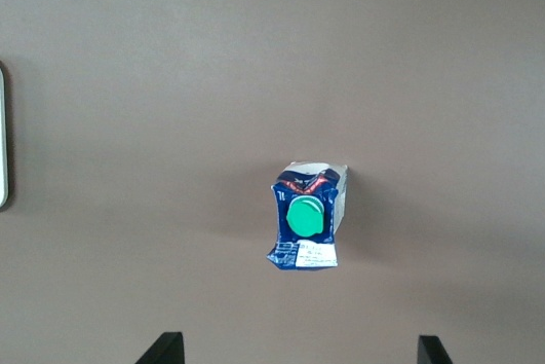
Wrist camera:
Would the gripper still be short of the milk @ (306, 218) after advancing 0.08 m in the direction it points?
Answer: yep
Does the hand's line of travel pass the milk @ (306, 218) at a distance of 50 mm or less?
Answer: yep
